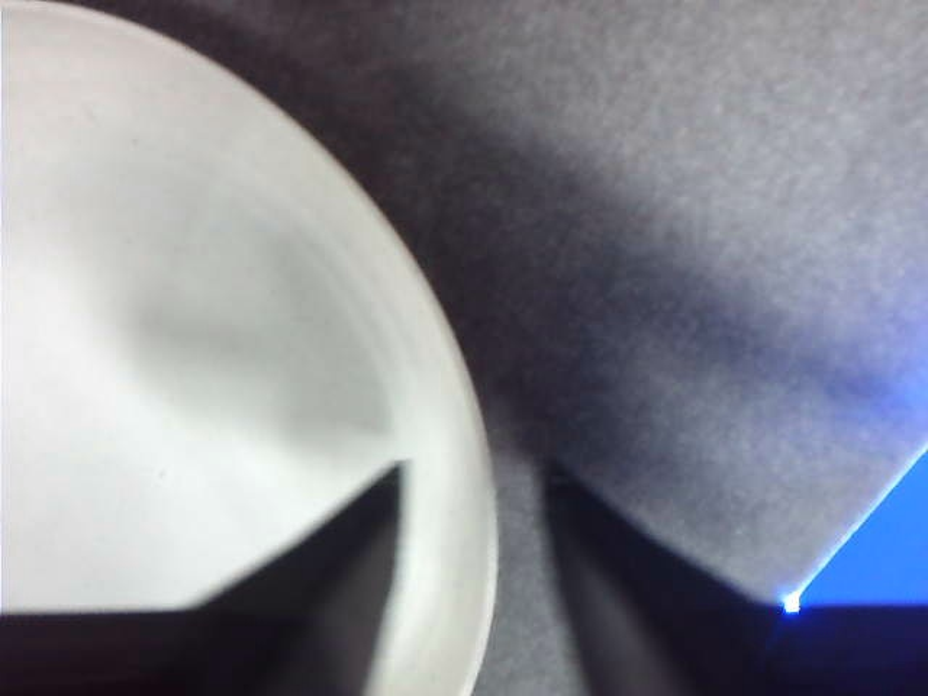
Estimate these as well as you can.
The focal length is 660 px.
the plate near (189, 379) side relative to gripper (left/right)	left
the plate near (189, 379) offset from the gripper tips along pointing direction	1.4 cm
